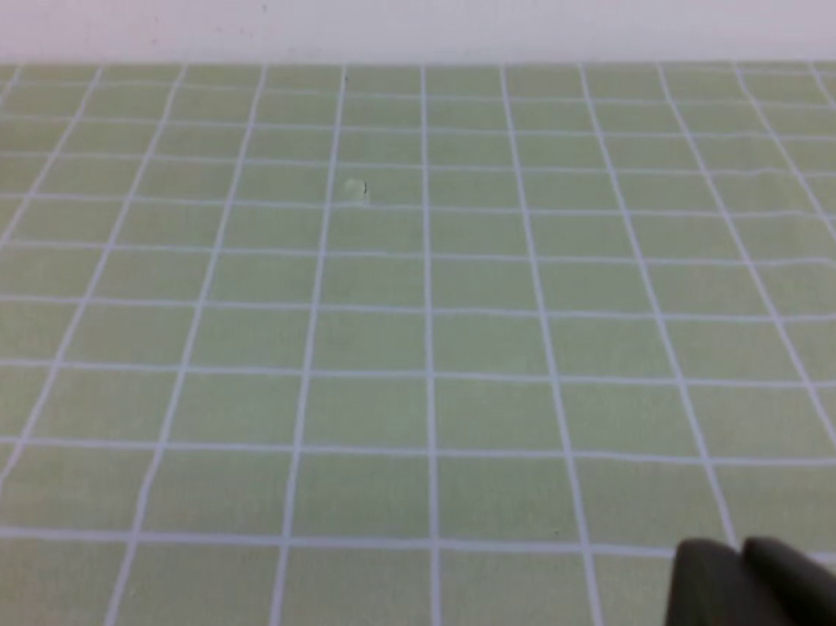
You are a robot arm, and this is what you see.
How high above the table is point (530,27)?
0.021 m
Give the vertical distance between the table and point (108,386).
0.000 m
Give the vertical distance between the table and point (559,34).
0.016 m
